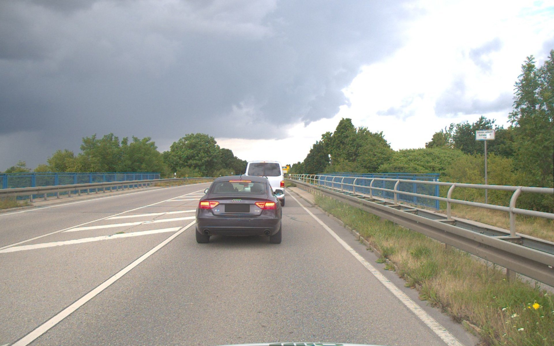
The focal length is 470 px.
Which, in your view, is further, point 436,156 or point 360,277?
point 436,156

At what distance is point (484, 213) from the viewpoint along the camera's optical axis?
46.6 feet

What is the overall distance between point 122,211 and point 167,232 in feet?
21.5

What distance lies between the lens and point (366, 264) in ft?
25.5

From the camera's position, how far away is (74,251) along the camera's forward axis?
8.66 m

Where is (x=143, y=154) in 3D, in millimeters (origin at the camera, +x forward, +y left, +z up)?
(46466, 13742, 1450)

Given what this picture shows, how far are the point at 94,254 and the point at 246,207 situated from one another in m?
2.91

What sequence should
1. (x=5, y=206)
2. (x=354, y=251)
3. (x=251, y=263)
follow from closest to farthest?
(x=251, y=263) → (x=354, y=251) → (x=5, y=206)

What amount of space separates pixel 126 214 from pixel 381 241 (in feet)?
35.5

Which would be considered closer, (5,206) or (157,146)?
(5,206)

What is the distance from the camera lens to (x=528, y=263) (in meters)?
4.80

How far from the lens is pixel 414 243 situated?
8.10 meters

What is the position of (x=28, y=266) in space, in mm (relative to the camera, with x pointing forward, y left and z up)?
(7354, 3990, -1449)

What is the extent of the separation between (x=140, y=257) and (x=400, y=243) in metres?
4.64

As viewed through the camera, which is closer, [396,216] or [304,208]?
[396,216]

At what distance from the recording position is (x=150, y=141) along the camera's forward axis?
50935mm

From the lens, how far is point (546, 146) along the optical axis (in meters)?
13.1

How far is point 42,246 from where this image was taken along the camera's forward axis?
9311 mm

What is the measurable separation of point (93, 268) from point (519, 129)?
1309 centimetres

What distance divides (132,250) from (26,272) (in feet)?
6.85

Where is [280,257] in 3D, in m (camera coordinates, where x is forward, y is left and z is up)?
(8.26, 0.03, -1.48)

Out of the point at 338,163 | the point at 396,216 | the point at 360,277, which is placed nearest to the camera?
the point at 360,277

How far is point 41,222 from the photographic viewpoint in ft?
44.8
